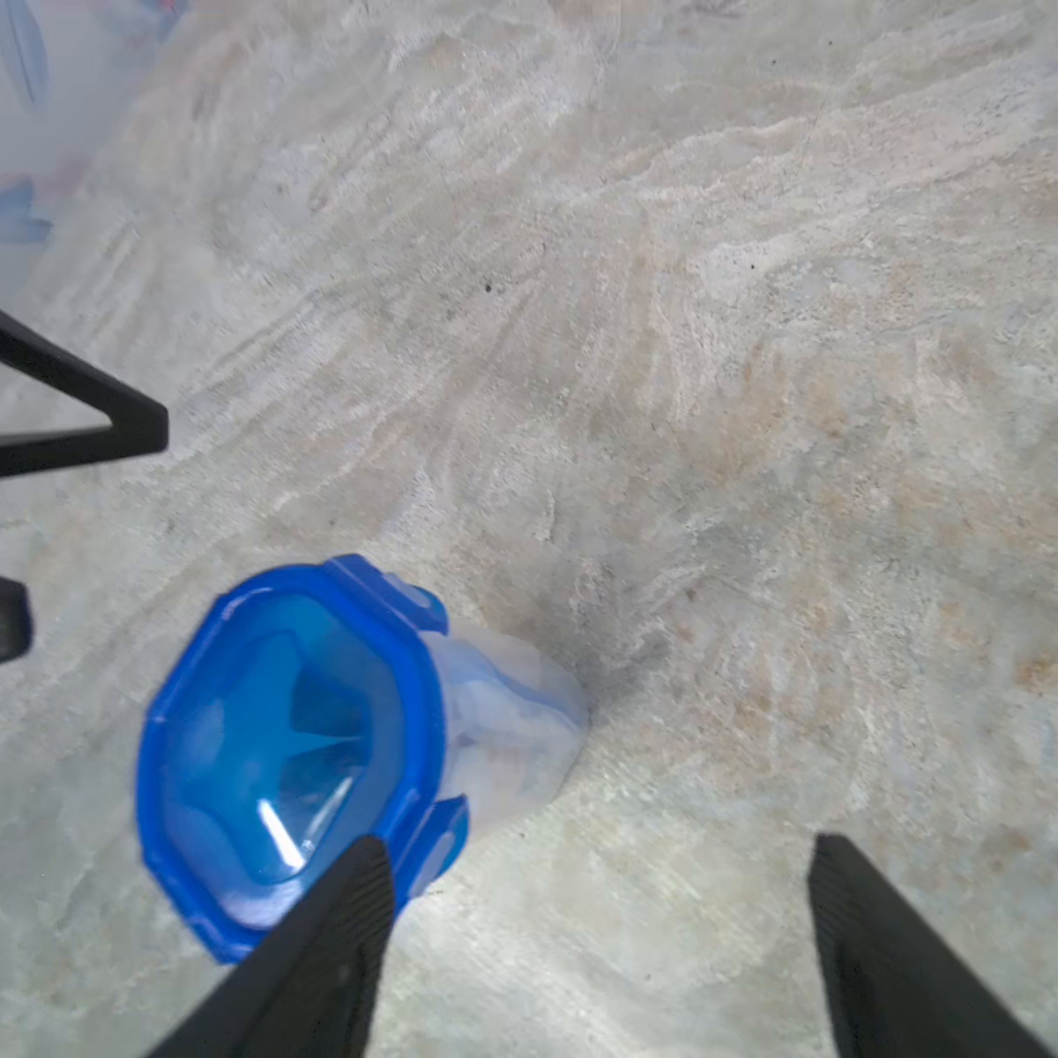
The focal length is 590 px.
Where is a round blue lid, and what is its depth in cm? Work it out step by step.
Location: (292, 733)
Endpoints: (139, 832), (430, 658)
Size in pixels = √((430 - 139)² + (832 - 658)²) = 339 px
Actual size ≈ 8.4 cm
Depth = focal length · actual size / size in pixels = 590 · 8.4 / 339 = 14.6 cm
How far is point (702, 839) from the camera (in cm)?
25.0
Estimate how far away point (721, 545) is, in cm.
27.8
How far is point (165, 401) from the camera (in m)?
0.394
